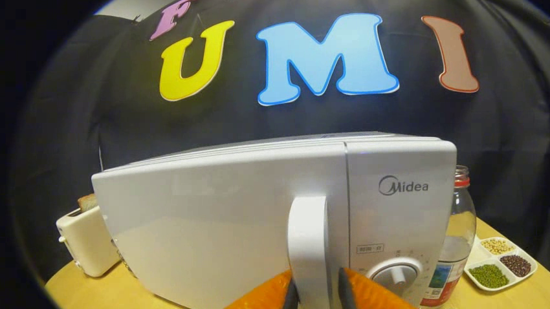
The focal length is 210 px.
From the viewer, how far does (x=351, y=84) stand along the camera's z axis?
457 millimetres

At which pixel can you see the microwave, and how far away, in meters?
[225,231], 0.136 meters

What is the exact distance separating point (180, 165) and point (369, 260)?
0.484 feet

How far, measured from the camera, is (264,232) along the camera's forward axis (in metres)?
0.127

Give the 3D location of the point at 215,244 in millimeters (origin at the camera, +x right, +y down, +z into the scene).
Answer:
(-48, 73, 141)

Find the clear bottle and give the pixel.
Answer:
[457, 238]

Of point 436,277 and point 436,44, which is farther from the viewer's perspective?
point 436,44

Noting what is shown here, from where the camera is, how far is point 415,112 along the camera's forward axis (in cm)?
41.0

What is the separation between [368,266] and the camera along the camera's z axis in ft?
0.361

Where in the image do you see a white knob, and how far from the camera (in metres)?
[396,273], 0.099 metres

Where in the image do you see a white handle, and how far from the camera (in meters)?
(310, 257), 0.095 meters

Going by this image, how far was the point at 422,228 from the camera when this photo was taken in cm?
9.8

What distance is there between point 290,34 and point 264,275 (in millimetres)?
608

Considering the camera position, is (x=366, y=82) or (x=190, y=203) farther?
(x=366, y=82)

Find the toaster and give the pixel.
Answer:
(86,241)

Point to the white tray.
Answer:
(500, 264)

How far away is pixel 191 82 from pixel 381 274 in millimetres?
709

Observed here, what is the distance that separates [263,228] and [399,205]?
8.6cm

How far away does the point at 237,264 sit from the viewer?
0.139 metres

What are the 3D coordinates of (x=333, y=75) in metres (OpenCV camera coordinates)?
(0.129, -0.224, 0.471)

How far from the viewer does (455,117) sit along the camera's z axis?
0.371 m

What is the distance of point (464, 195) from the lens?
12.1cm
